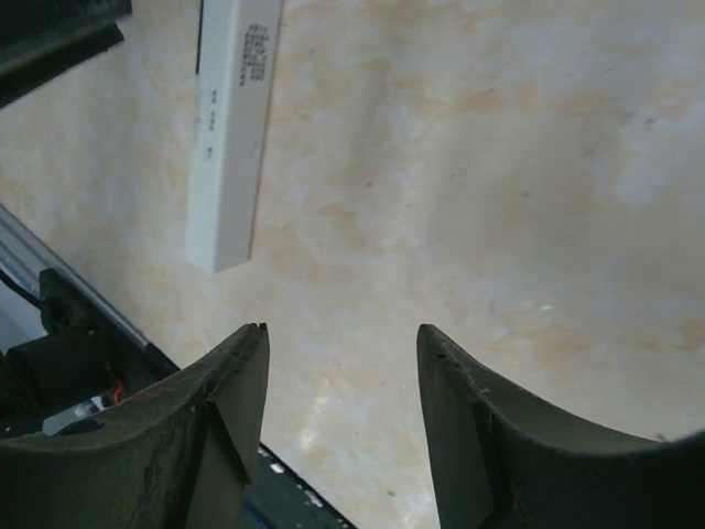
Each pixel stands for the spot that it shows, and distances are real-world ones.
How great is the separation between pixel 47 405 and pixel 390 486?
0.868 feet

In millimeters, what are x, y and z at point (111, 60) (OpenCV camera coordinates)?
(-156, -133, 308)

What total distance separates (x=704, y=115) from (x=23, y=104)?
46.2 cm

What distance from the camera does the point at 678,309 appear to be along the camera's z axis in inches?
6.38

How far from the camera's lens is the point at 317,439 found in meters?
0.289

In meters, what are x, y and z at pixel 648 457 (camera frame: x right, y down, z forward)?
(0.025, 0.017, 0.040)

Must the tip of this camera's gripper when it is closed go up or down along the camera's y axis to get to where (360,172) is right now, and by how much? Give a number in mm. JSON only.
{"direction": "up", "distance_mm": 64}

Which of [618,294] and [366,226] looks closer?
[618,294]

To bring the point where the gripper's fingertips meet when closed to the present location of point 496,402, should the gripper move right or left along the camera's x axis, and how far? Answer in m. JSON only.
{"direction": "right", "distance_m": 0.030}

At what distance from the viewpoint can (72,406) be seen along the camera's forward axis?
14.80 inches

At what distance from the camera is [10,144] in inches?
16.78

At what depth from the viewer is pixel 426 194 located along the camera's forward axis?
8.09 inches

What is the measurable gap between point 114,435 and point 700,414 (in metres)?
0.189

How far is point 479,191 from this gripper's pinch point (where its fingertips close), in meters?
0.086

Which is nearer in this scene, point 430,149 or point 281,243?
point 430,149

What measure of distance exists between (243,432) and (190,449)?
39mm

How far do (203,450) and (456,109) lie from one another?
15.6 cm

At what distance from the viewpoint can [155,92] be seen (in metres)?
0.291

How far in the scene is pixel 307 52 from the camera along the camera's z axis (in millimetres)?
221

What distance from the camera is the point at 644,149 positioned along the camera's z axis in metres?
0.156

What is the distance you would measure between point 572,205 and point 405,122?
0.246 feet

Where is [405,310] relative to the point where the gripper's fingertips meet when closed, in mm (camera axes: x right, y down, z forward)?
(29, 0, 78)

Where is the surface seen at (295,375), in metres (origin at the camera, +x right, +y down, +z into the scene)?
(-0.034, 0.066, 0.285)

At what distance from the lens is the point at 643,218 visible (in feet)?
0.529

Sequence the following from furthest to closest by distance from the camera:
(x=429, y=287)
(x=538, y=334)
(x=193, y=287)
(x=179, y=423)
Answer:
(x=193, y=287) > (x=429, y=287) > (x=538, y=334) > (x=179, y=423)

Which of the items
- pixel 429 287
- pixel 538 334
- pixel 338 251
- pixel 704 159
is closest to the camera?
pixel 704 159

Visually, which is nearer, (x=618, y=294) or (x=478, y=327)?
(x=618, y=294)
